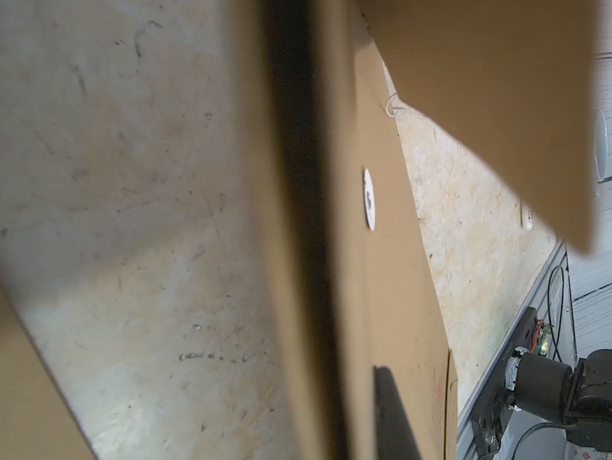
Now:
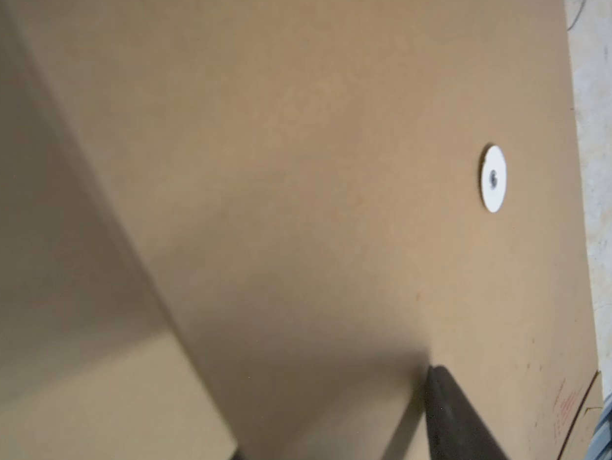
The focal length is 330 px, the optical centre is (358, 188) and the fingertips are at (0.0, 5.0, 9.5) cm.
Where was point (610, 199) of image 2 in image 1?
[450, 240]
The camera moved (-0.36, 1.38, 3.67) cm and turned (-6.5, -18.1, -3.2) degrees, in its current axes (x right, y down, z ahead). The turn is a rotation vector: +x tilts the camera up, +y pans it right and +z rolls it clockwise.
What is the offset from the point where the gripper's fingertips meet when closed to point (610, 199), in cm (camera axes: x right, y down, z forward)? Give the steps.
Same point in image 1: (450, 240)
Lens distortion: small
Without the rotation = (450, 240) rotated by (6.5, 18.1, 3.2) degrees = (573, 216)
Shift in x = 573 - 610 = -37 px
Pixels from centre = 573 - 358 = 215 px
Depth = (focal length * move right - pixels from centre * move ahead) / shift = (330 * (-0.36) - 215 * 3.67) / (-37) = (-118.8 - 789.05) / (-37) = -907.85 / (-37) = 24.5 cm
Right of the camera = (x - centre x) * depth / focal length = (610 - 358) * 24.5 / 330 = 18.7 cm
Down from the camera = (y - centre y) * depth / focal length = (199 - 188) * 24.5 / 330 = 0.8 cm
From the fingertips = (right, down, depth) - fingertips = (18.7, 0.8, 24.5) - (0.0, 5.0, 9.5) = (18.7, -4.2, 15.0) cm
Would the fingertips close on that exact spot? no
